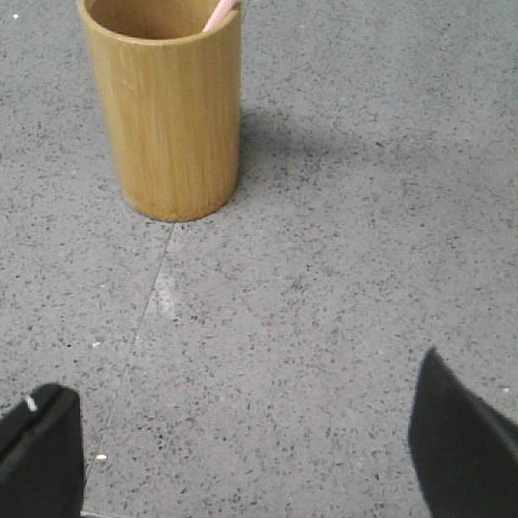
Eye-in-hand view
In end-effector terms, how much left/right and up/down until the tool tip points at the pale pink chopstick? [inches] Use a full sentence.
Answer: Centering the claw on the pale pink chopstick means moving it 0.3 inches left and 3.2 inches up.
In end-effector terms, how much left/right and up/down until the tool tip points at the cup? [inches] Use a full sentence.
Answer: Centering the claw on the cup means moving it 1.4 inches left and 2.1 inches up.
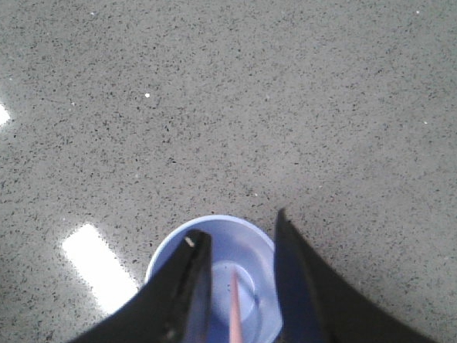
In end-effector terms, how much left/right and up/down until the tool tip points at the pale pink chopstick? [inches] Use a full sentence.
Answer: Centering the claw on the pale pink chopstick means moving it 0.1 inches left and 3.6 inches down.
